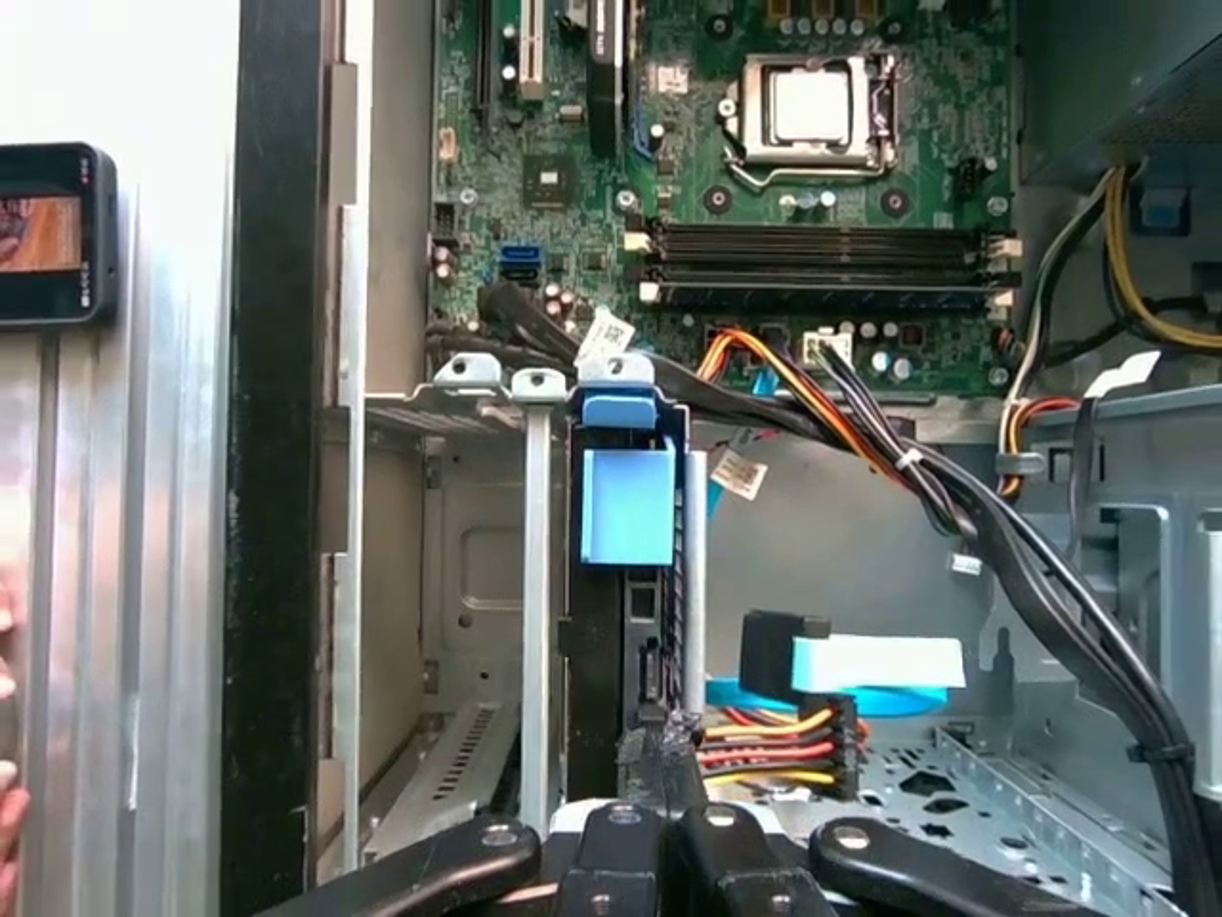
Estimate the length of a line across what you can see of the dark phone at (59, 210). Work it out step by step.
True size ≈ 7.8 cm
Edges: (59, 144), (59, 325)
Apparent size = 325 − 144 = 181 px
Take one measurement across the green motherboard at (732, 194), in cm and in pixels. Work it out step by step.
True size ≈ 24.2 cm
Edges: (434, 189), (1010, 199)
Apparent size = √((1010 − 434)² + (199 − 189)²) = 576 px
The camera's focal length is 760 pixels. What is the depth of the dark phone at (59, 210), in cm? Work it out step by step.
Distance = focal length × true size / apparent size = 760 × 7.8 / 181 = 32.8 cm
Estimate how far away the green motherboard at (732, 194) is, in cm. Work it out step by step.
Distance = focal length × true size / apparent size = 760 × 24.2 / 576 = 31.9 cm
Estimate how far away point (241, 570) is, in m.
0.155
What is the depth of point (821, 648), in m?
0.116
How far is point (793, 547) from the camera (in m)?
0.334
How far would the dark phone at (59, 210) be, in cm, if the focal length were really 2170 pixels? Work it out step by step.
Distance = focal length × true size / apparent size = 2170 × 7.8 / 181 = 93.5 cm
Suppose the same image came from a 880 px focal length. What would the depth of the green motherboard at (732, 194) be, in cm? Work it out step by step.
Distance = focal length × true size / apparent size = 880 × 24.2 / 576 = 37.0 cm
